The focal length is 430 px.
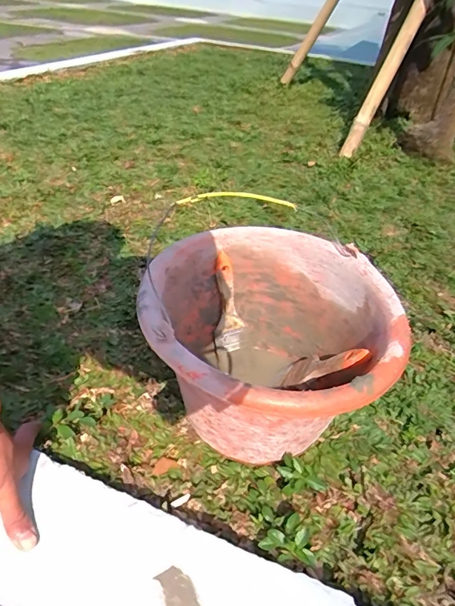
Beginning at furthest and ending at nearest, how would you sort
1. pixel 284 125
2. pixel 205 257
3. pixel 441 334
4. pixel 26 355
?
pixel 284 125, pixel 441 334, pixel 26 355, pixel 205 257

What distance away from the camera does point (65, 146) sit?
128.3 cm

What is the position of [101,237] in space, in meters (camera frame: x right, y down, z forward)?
(-0.273, -0.143, 0.929)

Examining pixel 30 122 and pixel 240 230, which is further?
pixel 30 122

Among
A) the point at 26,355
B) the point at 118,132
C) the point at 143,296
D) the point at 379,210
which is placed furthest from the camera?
the point at 118,132

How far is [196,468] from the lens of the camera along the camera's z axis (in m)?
0.502

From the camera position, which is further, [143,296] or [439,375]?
[439,375]

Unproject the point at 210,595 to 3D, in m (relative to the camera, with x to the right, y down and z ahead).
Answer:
(-0.015, 0.252, 0.366)

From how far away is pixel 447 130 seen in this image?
4.353 feet

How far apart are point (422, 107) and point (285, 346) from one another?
4.389 feet

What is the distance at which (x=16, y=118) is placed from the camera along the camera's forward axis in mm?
1452

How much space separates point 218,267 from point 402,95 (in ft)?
5.065

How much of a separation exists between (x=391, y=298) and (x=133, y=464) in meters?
0.348

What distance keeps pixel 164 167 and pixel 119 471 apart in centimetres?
92.9

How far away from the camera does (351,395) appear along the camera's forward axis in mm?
361

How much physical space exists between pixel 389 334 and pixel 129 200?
0.815 metres

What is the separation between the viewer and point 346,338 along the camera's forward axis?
0.532 metres

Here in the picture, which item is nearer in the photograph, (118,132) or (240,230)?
(240,230)

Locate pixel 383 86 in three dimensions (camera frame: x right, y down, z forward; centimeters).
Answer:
(45.1, -62.7, 123.5)

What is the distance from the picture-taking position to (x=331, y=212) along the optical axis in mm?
1057

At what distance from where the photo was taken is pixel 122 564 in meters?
0.385

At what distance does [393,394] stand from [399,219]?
0.570 meters

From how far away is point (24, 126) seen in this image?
1.382 meters
